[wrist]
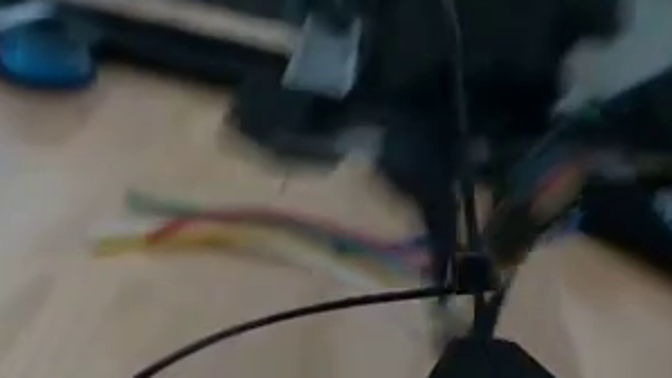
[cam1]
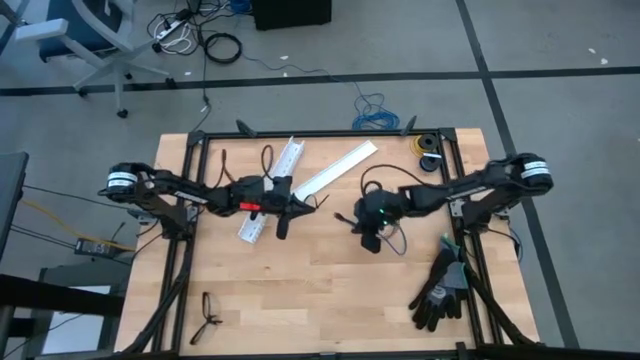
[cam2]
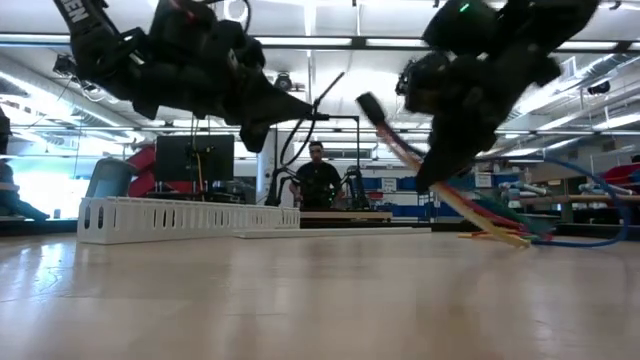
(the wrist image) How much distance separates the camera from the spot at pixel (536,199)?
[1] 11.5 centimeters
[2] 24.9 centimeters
2
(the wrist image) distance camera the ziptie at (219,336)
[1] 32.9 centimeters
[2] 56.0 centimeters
1
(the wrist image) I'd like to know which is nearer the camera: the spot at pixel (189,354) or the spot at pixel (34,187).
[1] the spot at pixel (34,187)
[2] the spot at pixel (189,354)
2
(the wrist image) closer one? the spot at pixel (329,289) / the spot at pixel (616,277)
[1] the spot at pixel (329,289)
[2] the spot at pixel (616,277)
1
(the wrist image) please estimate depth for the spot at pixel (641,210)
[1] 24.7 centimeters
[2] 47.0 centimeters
2
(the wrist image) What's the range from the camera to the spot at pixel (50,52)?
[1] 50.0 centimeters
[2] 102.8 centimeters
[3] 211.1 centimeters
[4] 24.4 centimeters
1
